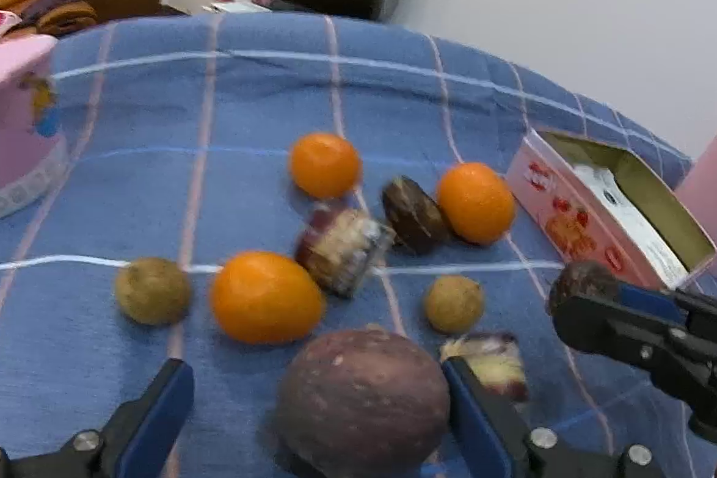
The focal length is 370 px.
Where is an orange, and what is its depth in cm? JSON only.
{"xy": [266, 297], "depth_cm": 12.2}
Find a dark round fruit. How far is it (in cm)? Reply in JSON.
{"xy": [413, 216], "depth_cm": 16.6}
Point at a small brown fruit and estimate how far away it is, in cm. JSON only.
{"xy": [153, 291], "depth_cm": 12.5}
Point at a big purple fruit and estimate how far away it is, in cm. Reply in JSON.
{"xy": [364, 410], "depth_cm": 7.8}
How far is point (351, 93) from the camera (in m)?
0.255
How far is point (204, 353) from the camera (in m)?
0.132
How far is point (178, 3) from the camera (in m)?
2.942
